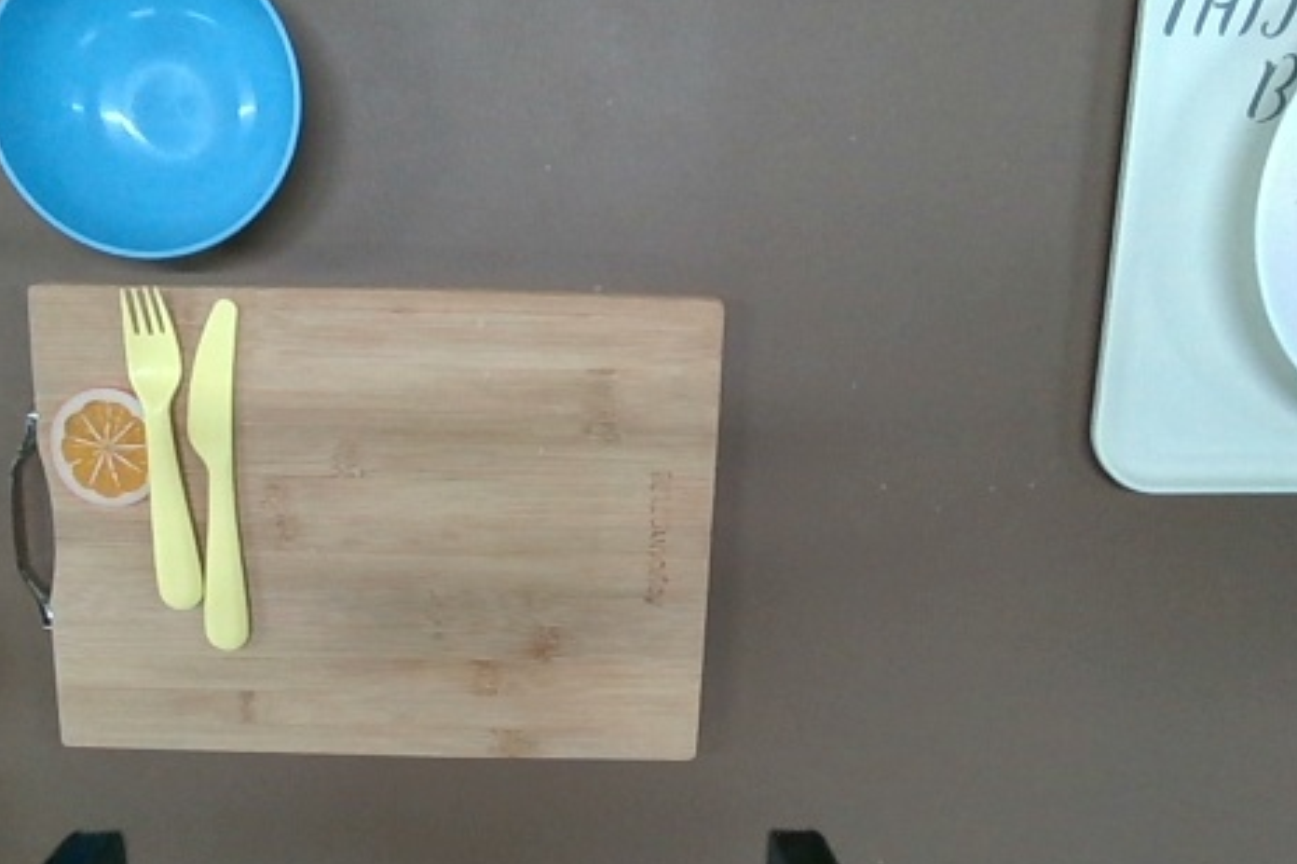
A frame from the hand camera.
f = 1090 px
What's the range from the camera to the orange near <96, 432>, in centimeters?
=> approx. 51.9 cm
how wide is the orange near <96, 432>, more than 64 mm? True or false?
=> false
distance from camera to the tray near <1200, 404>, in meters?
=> approx. 0.528 m
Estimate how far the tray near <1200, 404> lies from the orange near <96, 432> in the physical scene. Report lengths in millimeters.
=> approx. 538 mm
